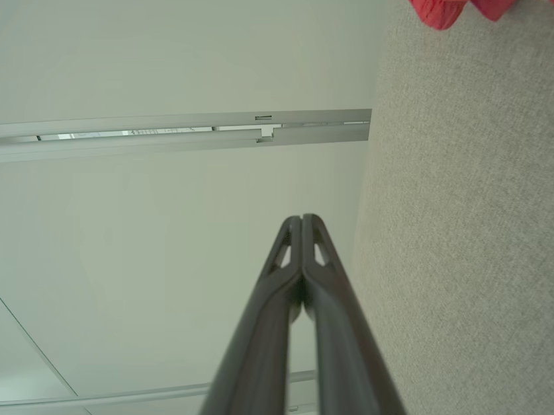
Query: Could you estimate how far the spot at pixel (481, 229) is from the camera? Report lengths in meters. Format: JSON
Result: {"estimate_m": 0.181}
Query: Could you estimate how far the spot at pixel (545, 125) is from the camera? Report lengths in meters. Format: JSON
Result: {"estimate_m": 0.136}
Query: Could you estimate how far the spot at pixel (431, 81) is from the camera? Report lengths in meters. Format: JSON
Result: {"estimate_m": 0.219}
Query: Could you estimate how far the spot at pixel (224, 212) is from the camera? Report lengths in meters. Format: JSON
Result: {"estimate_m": 0.684}
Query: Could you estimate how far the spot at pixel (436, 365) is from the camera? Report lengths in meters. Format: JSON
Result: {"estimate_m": 0.241}
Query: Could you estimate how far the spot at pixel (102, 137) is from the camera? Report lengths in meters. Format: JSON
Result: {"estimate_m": 0.576}
